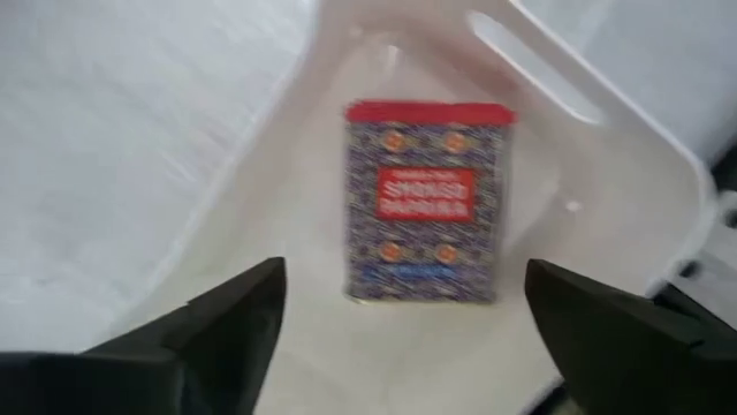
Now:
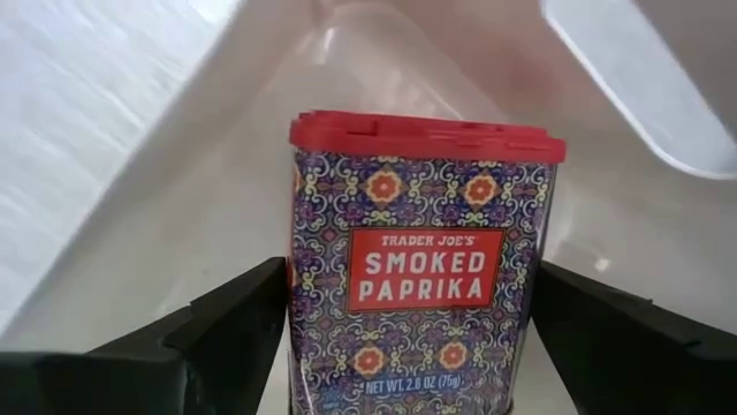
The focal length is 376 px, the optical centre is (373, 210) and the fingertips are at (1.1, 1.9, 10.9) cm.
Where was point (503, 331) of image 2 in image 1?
[480, 239]
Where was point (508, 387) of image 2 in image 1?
[489, 282]
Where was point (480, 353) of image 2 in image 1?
[464, 253]
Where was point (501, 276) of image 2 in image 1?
[475, 200]
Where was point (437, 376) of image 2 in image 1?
[435, 266]
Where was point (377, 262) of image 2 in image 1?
[393, 188]
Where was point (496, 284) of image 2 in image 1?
[473, 206]
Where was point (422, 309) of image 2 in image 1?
[423, 220]
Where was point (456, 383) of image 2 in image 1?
[448, 272]
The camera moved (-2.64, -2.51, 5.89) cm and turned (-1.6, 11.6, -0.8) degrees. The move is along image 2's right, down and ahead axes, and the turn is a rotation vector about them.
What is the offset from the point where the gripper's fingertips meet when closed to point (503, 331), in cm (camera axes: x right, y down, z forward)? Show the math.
In image 1: (480, 239)
Lens distortion: small
Without the rotation = (480, 239) rotated by (1.6, -11.6, 0.8) degrees = (401, 228)
Disparity in y = 228 − 331 = -103 px
Pixels from centre = 228 − 210 = 18 px
Depth = (focal length × move down − pixels from centre × move ahead) ÷ disparity = (376 × (-2.51) − 18 × 5.89) ÷ (-103) = (-943.76 − 106.02) ÷ (-103) = -1049.78 ÷ (-103) = 10.2 cm
Right of the camera = (x − centre x) × depth ÷ focal length = (503 − 373) × 10.2 ÷ 376 = 3.5 cm
Down from the camera = (y − centre y) × depth ÷ focal length = (331 − 210) × 10.2 ÷ 376 = 3.3 cm
Offset = (right, down, depth) − fingertips = (3.5, 3.3, 10.2) − (1.1, 1.9, 10.9) = (2.4, 1.4, -0.7) cm
Would closing now pinch that exact spot? maybe
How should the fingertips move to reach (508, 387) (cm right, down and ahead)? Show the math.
In image 1: (489, 282)
Lens distortion: small
Without the rotation = (489, 282) rotated by (1.6, -11.6, 0.8) degrees = (408, 270)
Disparity in y = 270 − 387 = -117 px
Pixels from centre = 270 − 210 = 60 px
Depth = (focal length × move down − pixels from centre × move ahead) ÷ disparity = (376 × (-2.51) − 60 × 5.89) ÷ (-117) = (-943.76 − 353.4) ÷ (-117) = -1297.16 ÷ (-117) = 11.1 cm
Right of the camera = (x − centre x) × depth ÷ focal length = (508 − 373) × 11.1 ÷ 376 = 4.0 cm
Down from the camera = (y − centre y) × depth ÷ focal length = (387 − 210) × 11.1 ÷ 376 = 5.2 cm
Offset = (right, down, depth) − fingertips = (4.0, 5.2, 11.1) − (1.1, 1.9, 10.9) = (2.9, 3.3, 0.2) cm
Would closing now pinch that exact spot? no
